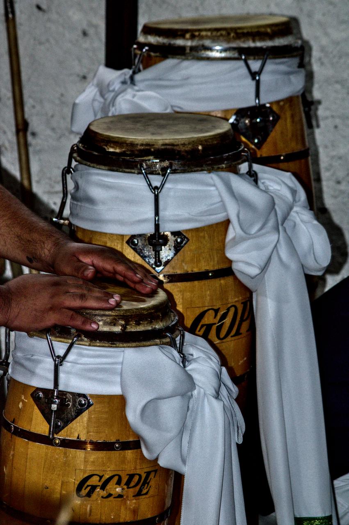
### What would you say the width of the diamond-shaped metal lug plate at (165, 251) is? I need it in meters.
0.091 m

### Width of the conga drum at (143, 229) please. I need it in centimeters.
30.1 cm

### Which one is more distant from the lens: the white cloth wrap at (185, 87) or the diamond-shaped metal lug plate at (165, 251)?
the white cloth wrap

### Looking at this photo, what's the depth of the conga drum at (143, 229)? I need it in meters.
1.760 m

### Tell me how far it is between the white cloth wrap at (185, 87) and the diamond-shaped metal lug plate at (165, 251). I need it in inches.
17.8 in

